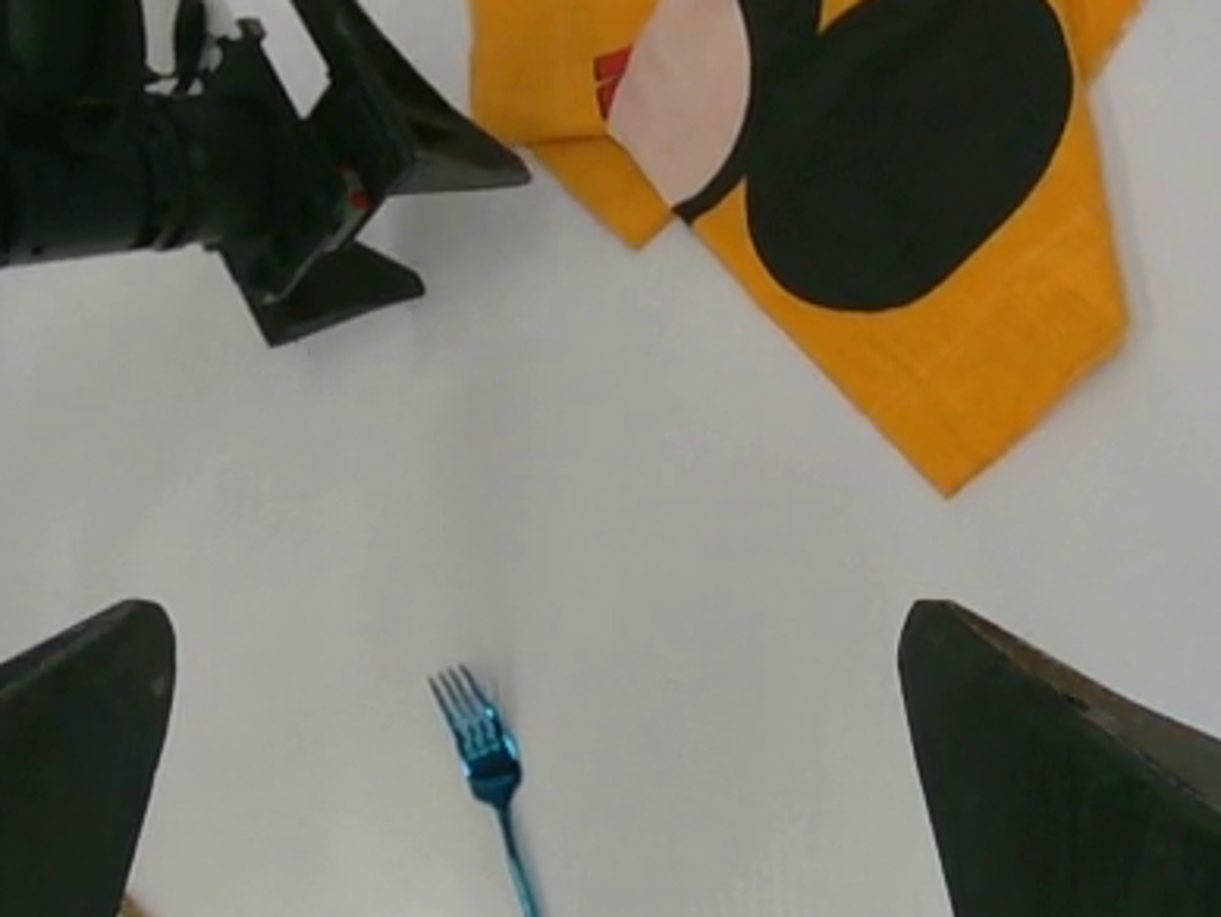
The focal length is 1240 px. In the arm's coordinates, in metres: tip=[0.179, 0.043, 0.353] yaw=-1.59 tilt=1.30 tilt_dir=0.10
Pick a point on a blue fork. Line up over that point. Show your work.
Blue fork: pixel (488, 748)
Going straight down, the gripper lands at: (898, 853)
Error right in the picture: about -0.163 m
Error up in the picture: about 0.047 m
Picture right, in the arm's axes = (cos(yaw), sin(yaw)) = (cos(-1.59), sin(-1.59)) = (-0.019, -1.000)
Picture up, in the arm's axes = (-sin(yaw), cos(yaw)) = (1.000, -0.019)
Move = error right * picture right + error up * picture up = -0.163 * (-0.019, -1.000) + 0.047 * (1.000, -0.019) = (0.050, 0.162) m
New position = tip + move = (0.179, 0.043) + (0.050, 0.162) = (0.229, 0.205) m
Distance to move = sqrt(0.050^2 + 0.162^2) = 0.170 m
Lined up before moving (within 0.02 m)? 0.170 >= 0.02, so no
